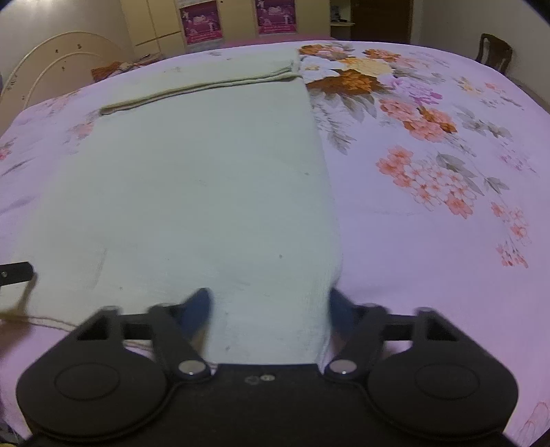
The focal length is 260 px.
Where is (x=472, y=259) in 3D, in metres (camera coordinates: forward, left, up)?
(0.152, -0.155, -0.019)

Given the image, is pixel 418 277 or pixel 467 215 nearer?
pixel 418 277

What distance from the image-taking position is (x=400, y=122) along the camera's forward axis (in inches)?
10.36

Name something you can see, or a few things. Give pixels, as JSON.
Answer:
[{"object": "curved headboard", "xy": [51, 65]}, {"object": "dark wooden chair", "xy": [493, 51]}]

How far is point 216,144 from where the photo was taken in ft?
0.848

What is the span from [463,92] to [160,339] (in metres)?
0.562

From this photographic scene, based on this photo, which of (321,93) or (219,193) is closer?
(219,193)

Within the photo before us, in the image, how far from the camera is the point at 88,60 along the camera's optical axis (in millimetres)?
1278

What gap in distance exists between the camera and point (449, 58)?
0.459 metres

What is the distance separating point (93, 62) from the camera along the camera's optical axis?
134.5 centimetres

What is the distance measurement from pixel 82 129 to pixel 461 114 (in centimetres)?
66.8

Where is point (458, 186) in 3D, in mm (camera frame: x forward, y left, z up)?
(196, -181, 47)

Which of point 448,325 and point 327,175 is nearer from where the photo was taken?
point 448,325

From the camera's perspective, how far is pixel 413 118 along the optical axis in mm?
269

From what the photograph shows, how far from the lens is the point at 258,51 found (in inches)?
19.74

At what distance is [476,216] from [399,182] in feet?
0.266

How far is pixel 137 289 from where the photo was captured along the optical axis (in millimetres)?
161

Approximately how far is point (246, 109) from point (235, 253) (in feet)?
0.702
